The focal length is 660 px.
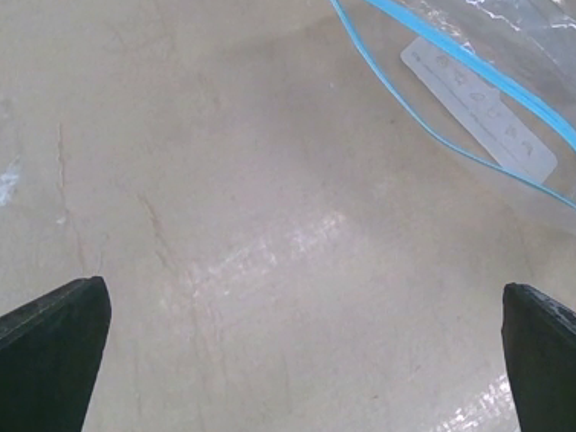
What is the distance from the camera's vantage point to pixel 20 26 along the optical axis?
14.65 inches

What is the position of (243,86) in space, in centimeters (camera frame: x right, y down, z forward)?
(-2.6, -7.8, 39.2)

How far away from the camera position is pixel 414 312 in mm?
383

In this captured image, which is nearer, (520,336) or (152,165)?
(520,336)

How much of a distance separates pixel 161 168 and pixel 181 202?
0.072 feet

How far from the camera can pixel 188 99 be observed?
1.256 feet

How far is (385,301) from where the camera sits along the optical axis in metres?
0.381

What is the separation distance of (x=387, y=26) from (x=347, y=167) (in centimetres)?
10.2

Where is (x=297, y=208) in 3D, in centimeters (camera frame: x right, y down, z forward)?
(0.6, -0.5, 38.2)

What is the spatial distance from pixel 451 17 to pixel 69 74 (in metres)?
0.210

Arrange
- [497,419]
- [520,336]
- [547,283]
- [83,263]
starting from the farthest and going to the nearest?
[547,283] > [497,419] > [83,263] > [520,336]

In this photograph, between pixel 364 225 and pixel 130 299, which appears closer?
pixel 130 299

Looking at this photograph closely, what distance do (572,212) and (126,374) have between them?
0.952ft

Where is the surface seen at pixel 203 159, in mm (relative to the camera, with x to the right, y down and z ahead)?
(-47, -32, 377)

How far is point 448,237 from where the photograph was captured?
1.305ft

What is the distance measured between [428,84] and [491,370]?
0.595 feet

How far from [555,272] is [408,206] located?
4.14 inches

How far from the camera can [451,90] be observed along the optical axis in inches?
16.55

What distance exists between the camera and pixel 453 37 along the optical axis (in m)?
0.315

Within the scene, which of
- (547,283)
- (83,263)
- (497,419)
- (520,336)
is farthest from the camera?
(547,283)

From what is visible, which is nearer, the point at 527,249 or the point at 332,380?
the point at 332,380

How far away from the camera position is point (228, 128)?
15.12 inches

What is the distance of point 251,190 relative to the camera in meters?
0.379
